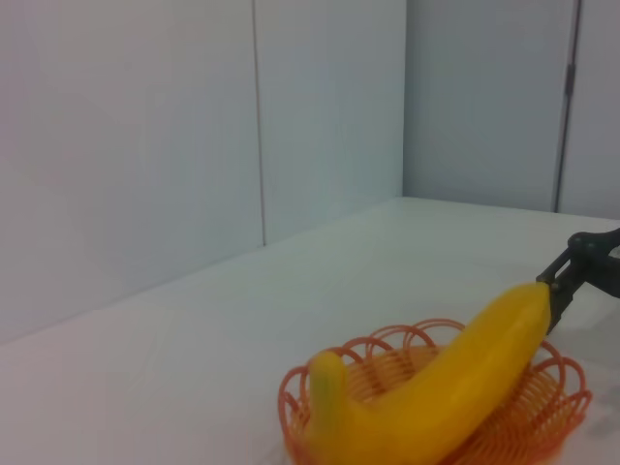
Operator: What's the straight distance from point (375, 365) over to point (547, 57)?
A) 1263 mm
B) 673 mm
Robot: B
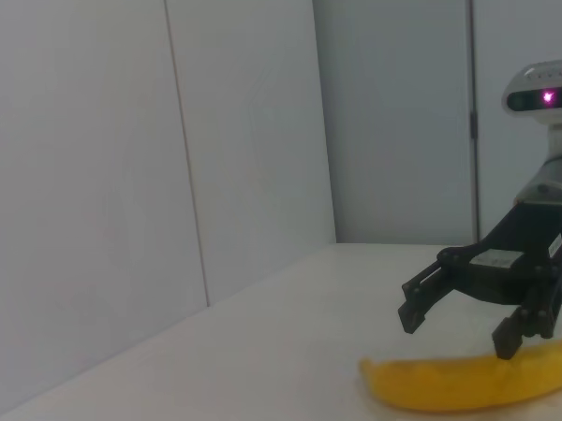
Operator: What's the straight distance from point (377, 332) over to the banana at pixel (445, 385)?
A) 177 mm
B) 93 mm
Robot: A
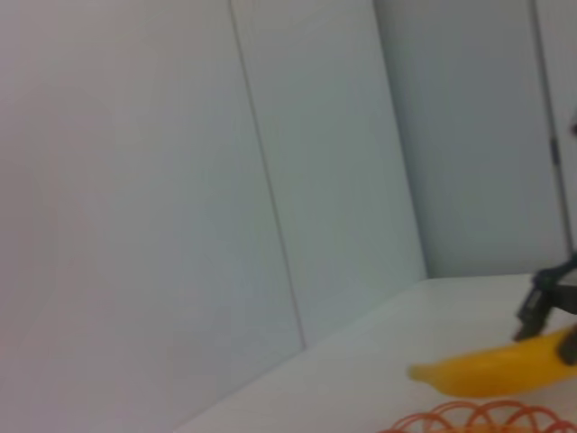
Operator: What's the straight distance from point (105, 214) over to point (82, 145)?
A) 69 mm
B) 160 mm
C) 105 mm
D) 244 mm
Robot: A
